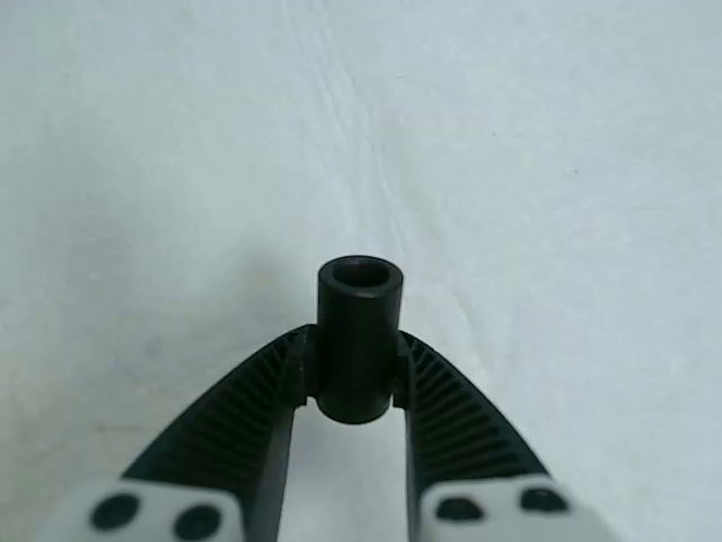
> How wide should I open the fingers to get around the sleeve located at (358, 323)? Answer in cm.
2.0 cm
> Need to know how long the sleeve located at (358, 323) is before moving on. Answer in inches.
1.7 in
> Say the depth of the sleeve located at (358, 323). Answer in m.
0.113 m
